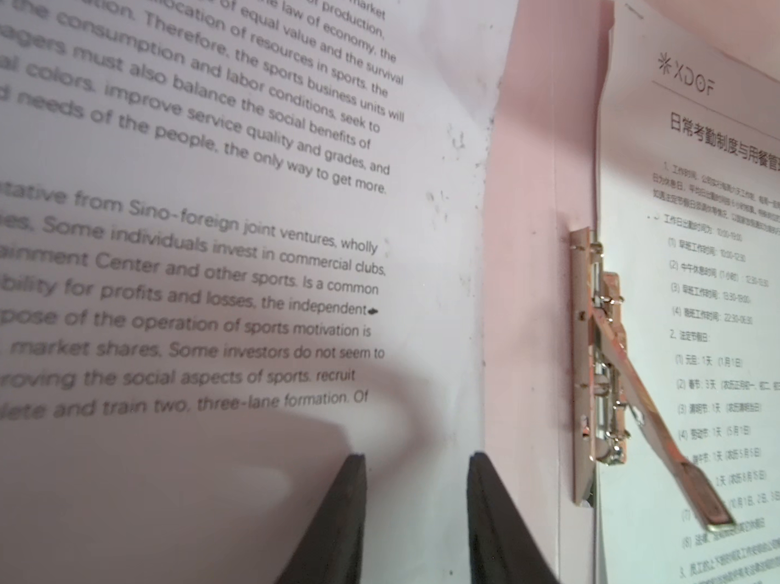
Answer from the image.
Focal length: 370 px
Q: Looking at this frame, how far are the fingertips from the metal clip at (606, 384)?
A: 9.0cm
